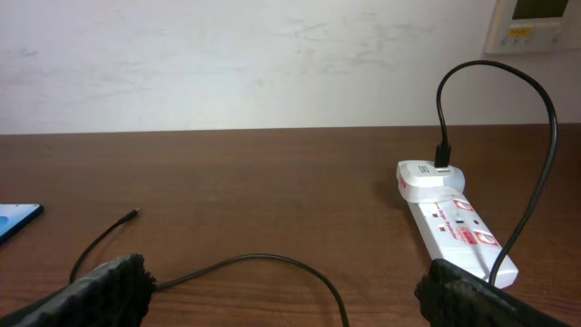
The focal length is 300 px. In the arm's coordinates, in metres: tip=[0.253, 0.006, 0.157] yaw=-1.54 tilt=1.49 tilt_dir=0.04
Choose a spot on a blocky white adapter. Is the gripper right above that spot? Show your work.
Blocky white adapter: at (431, 177)
Where the gripper would land: below the image
Offset right in the image ≈ 0.158 m
Offset up in the image ≈ 0.223 m
Image right, in the arm's axes = (cos(yaw), sin(yaw)) = (cos(-1.54), sin(-1.54)) = (0.031, -1.000)
Image up, in the arm's axes = (-sin(yaw), cos(yaw)) = (1.000, 0.031)
Move = offset right × image right + offset up × image up = 0.158 × (0.031, -1.000) + 0.223 × (1.000, 0.031) = (0.228, -0.151) m
Target = tip + move = (0.253, 0.006) + (0.228, -0.151) = (0.481, -0.145) m
Distance to move = √(0.228² + (-0.151)²) = 0.273 m
Lined up (within 0.02 m)? 0.273 ≥ 0.02, so no
